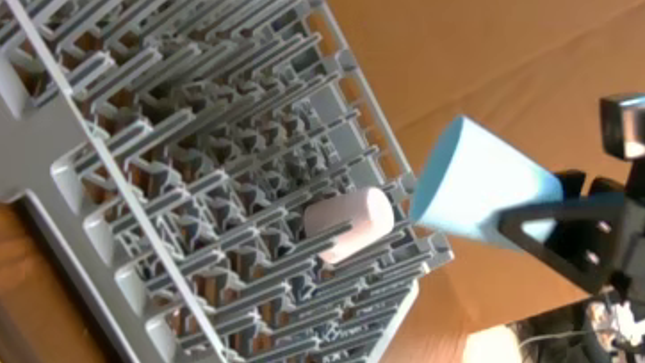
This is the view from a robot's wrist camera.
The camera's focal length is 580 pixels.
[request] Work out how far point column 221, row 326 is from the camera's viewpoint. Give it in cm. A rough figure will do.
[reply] 44 cm.
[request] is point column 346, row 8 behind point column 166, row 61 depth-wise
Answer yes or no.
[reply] Yes.
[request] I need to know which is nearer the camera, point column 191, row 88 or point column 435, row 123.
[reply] Point column 191, row 88.
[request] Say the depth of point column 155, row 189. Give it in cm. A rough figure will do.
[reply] 52 cm.
